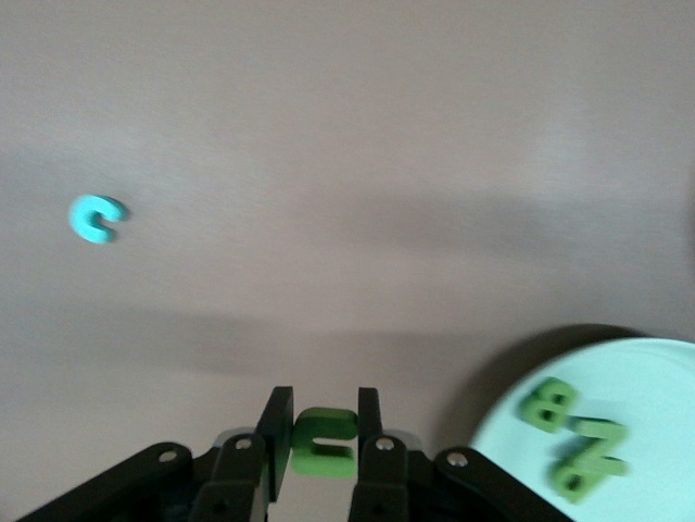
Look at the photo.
Q1. depth from camera for the point at x=594, y=364
Reply in plain English.
A1. From the lens, the point at x=594, y=364 is about 9.7 inches away.

Q2. Camera-to-point at x=585, y=114 range? Reply in plain English.
A2. The camera sees the point at x=585, y=114 at a depth of 9.1 inches.

Q3. farther from camera: the point at x=397, y=111 or the green letter @ x=323, y=464? Reply in plain English.
A3. Of the point at x=397, y=111 and the green letter @ x=323, y=464, the one with the larger depth is the point at x=397, y=111.

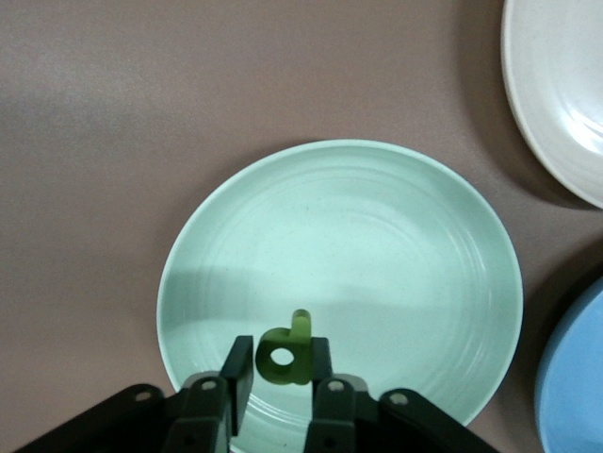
Q4. depth from camera for the point at x=562, y=62
Reply in plain English.
A4. From the lens, the point at x=562, y=62 is about 7.5 inches away.

Q5. Camera-to-green letter @ x=287, y=351 range? Reply in plain English.
A5. The camera sees the green letter @ x=287, y=351 at a depth of 6.3 inches.

Q6. farther from camera: the point at x=74, y=434 or the point at x=183, y=213? Reply in plain English.
A6. Of the point at x=74, y=434 and the point at x=183, y=213, the one with the larger depth is the point at x=183, y=213.

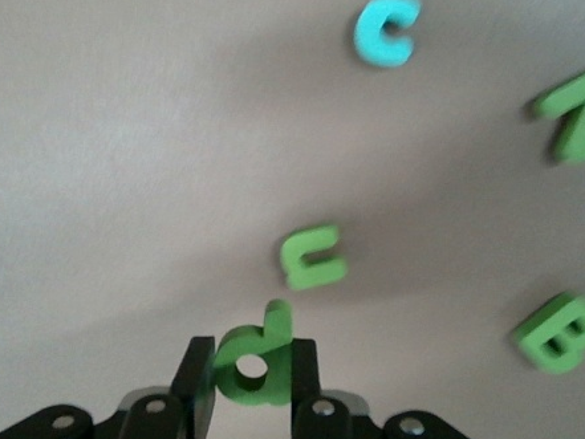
Q7. depth from camera for the green letter @ x=273, y=329
Reply in plain English.
A7. From the lens, the green letter @ x=273, y=329 is about 6.1 inches away.

Q8. Camera-to-point at x=219, y=267 range? Reply in plain English.
A8. The camera sees the point at x=219, y=267 at a depth of 8.7 inches.

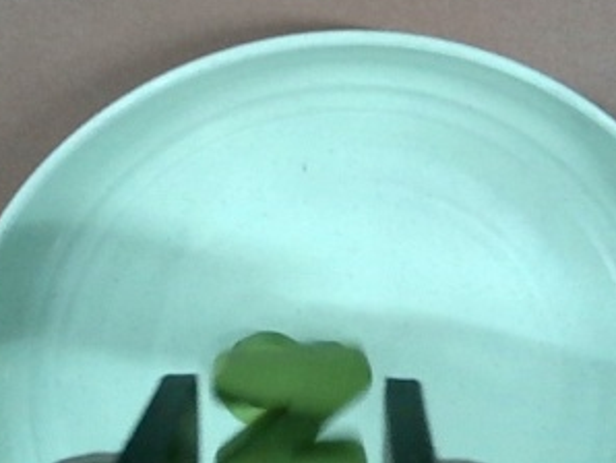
Q9. depth from camera for the green plate @ x=354, y=176
Reply in plain English.
A9. From the lens, the green plate @ x=354, y=176 is about 8.1 inches away.

Q10. Camera-to-point at x=555, y=98 range? Reply in plain English.
A10. The camera sees the point at x=555, y=98 at a depth of 7.1 inches.

